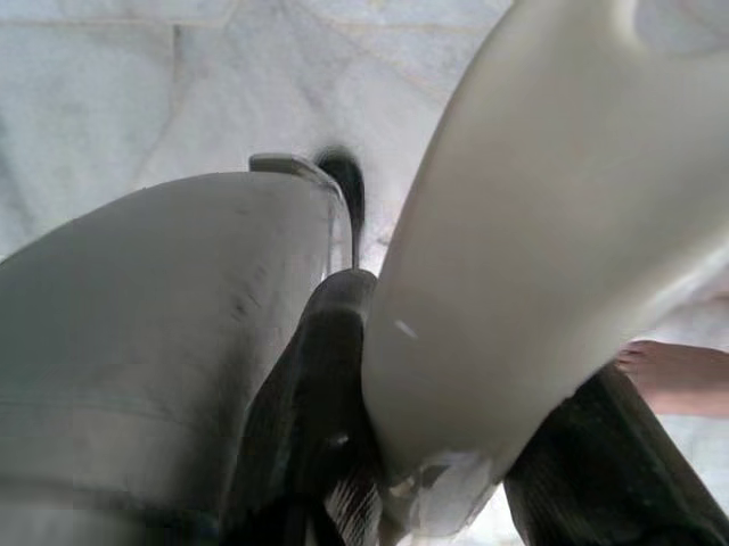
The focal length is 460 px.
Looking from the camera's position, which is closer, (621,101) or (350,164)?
(621,101)

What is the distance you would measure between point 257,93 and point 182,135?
112 mm

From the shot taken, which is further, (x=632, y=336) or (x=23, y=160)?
(x=23, y=160)

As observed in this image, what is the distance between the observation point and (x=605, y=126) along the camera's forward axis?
77 millimetres

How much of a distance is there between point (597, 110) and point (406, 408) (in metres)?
0.059

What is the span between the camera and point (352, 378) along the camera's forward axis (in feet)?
0.188

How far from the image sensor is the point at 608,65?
0.257 feet

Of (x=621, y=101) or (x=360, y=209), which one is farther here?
(x=360, y=209)

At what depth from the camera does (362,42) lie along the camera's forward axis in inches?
21.93

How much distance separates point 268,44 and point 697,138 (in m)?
0.572

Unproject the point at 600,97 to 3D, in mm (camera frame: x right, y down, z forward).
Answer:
(40, -29, 78)

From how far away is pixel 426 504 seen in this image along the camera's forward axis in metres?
0.066

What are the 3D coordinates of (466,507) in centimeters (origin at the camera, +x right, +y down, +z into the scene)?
(1.5, 3.5, 6.8)

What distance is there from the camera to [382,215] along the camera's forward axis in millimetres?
600

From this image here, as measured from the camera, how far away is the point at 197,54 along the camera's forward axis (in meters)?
0.563

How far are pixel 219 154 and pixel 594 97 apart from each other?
22.70 inches

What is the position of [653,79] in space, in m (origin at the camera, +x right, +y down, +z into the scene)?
(0.048, -0.032, 0.077)

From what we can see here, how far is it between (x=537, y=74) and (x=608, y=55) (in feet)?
0.041

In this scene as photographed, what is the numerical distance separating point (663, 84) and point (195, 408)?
9.5cm

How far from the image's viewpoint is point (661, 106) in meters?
0.076

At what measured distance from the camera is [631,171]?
7.6 centimetres
